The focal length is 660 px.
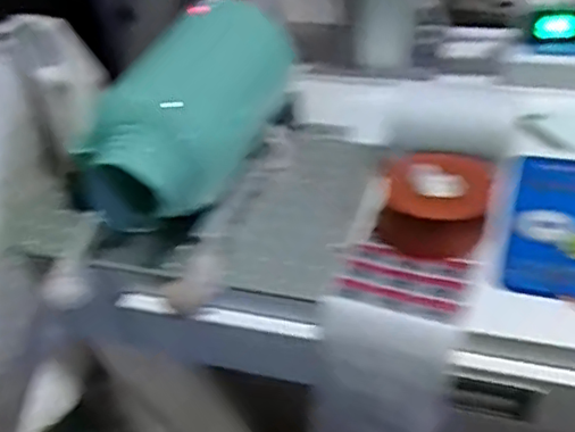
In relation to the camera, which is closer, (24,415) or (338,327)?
(338,327)

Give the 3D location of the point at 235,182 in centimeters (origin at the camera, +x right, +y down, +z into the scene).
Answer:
(-4.9, -3.1, 63.5)

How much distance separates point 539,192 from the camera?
0.636 metres

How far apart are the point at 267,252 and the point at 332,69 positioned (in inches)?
12.34

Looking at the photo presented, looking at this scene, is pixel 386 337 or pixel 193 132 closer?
pixel 386 337

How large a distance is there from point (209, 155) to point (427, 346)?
0.247 meters

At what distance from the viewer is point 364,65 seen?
0.882 metres

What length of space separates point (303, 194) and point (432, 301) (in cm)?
18.2

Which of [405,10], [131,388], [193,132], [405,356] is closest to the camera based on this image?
[405,356]

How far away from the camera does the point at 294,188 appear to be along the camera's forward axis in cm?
66.9

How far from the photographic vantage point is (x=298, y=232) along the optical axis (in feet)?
2.024

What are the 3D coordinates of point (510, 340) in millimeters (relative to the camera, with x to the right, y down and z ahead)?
(175, 98, 517)

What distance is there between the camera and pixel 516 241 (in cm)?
58.7

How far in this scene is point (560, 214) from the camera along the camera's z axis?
61.2 centimetres

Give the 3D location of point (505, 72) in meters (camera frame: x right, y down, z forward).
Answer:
(0.268, -0.175, 0.843)

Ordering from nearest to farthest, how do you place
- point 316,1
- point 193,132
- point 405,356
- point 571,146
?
point 405,356 < point 193,132 < point 571,146 < point 316,1

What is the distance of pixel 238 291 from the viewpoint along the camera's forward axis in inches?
22.16

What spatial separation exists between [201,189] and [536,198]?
31.2cm

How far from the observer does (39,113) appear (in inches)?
40.44

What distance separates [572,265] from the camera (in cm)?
55.6

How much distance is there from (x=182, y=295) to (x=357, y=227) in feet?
0.574

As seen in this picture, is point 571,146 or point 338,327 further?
point 571,146

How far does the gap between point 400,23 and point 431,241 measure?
38.1 cm
